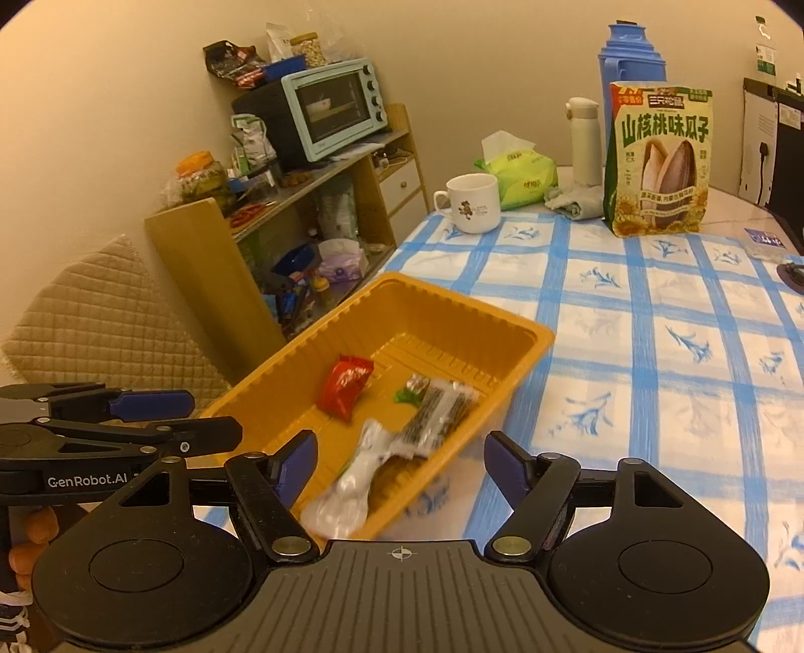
From the camera's point of view, which is nearer: the white-and-green packet near (352, 487) or the small green-ended sweet?
white-and-green packet
In this image, is the red packet near (347, 385) narrower than 3 inches?
Yes.
How far does the white-and-green packet near (352, 487) sit from the orange tray near (453, 297) in inches? Round it. Leave out the unit.
8
